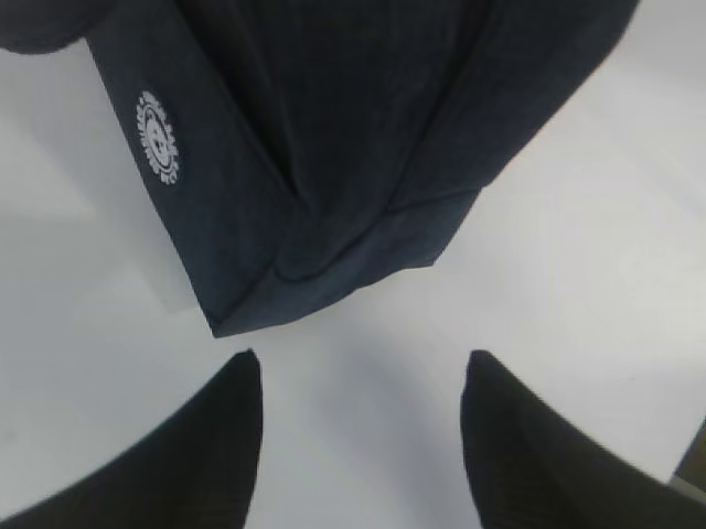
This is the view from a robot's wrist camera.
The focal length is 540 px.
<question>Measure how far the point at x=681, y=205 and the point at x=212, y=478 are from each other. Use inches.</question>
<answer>13.6 in.</answer>
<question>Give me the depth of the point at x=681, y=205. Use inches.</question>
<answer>13.3 in.</answer>
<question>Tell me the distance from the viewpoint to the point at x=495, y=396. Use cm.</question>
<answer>9.6 cm.</answer>
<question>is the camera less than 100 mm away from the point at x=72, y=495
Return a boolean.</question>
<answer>True</answer>
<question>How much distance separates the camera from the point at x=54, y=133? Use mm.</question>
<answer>282 mm.</answer>
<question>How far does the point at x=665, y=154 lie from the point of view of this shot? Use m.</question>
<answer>0.344 m.</answer>
